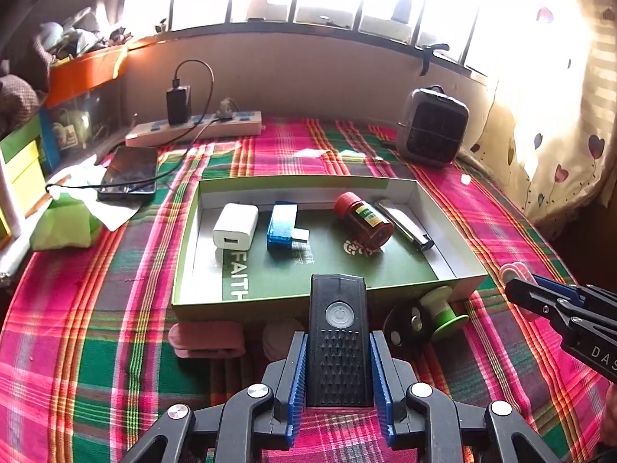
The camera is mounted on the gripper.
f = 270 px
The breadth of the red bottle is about 2.8 cm.
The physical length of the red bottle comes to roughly 6.1 cm.
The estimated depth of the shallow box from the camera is 19.6 cm.
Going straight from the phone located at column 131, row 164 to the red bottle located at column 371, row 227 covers 32.4 cm.
